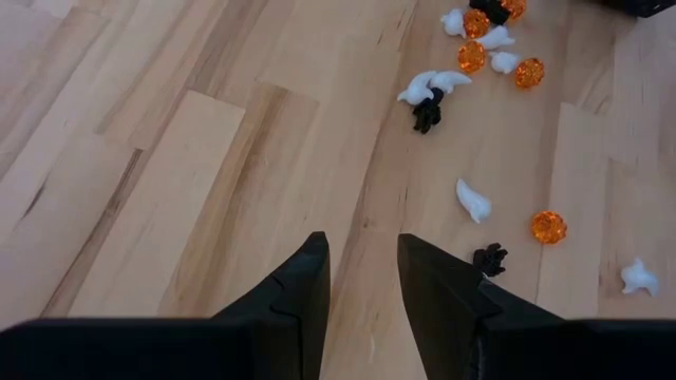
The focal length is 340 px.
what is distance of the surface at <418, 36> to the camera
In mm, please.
Around 277 millimeters.
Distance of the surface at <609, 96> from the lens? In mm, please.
Somewhere near 292 millimeters.
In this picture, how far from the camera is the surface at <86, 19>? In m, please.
0.236 meters or so.
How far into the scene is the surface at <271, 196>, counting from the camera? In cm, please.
Somewhere near 22.3 centimeters.
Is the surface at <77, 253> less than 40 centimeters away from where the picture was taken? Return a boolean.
true
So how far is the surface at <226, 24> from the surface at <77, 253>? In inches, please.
Best guess: 7.2 inches.
